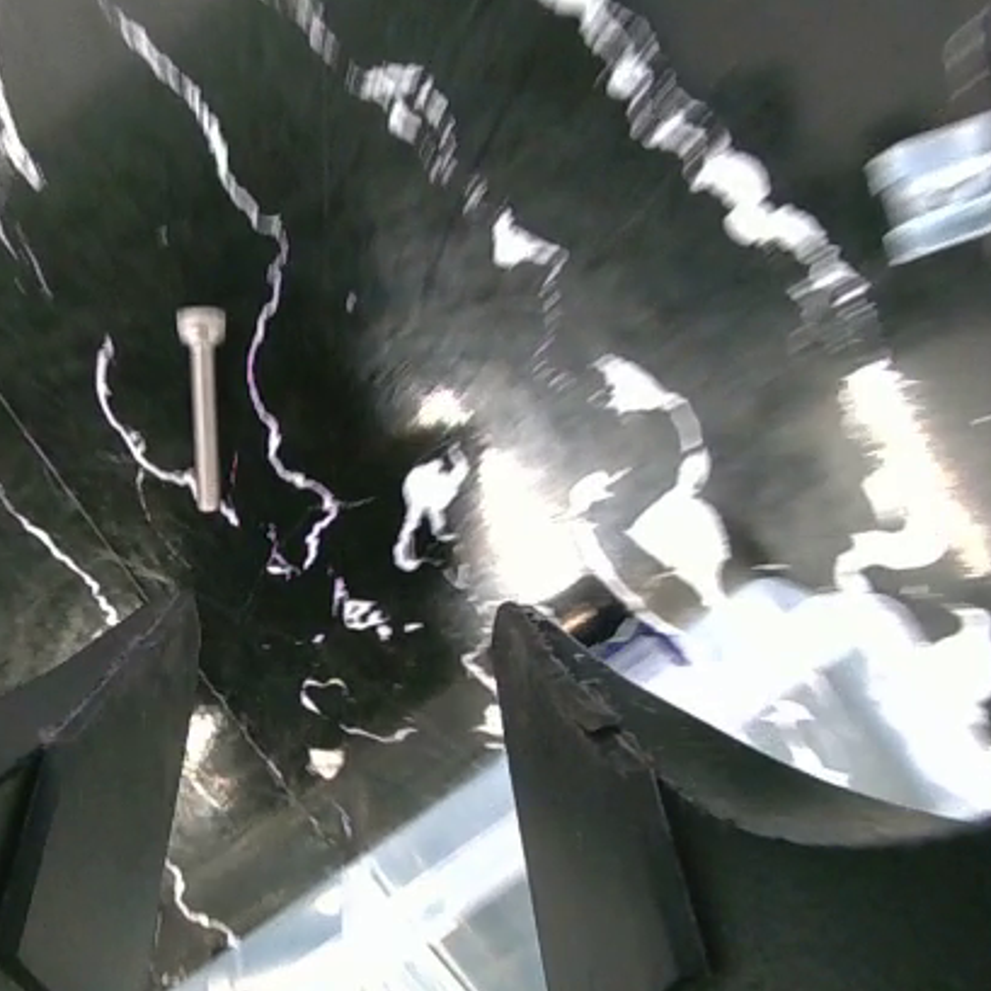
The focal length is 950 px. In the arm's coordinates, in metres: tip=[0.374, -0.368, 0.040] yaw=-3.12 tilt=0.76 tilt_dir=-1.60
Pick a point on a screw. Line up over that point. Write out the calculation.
Screw: at (199, 325)
Where the gripper would land: (339, 593)
Gap right in the picture ≈ -0.025 m
Gap up in the picture ≈ 0.049 m
Picture right, in the arm's axes = (cos(yaw), sin(yaw)) = (cos(-3.12), sin(-3.12)) = (-1.000, -0.022)
Picture up, in the arm's axes = (-sin(yaw), cos(yaw)) = (0.022, -1.000)
Move = gap right · picture right + gap up · picture up = -0.025 · (-1.000, -0.022) + 0.049 · (0.022, -1.000) = (0.026, -0.048) m
New position = tip + move = (0.374, -0.368) + (0.026, -0.048) = (0.400, -0.416) m
Distance to move = √(0.026² + (-0.048)²) = 0.055 m
Already lined up (within 0.02 m)? 0.055 ≥ 0.02, so no
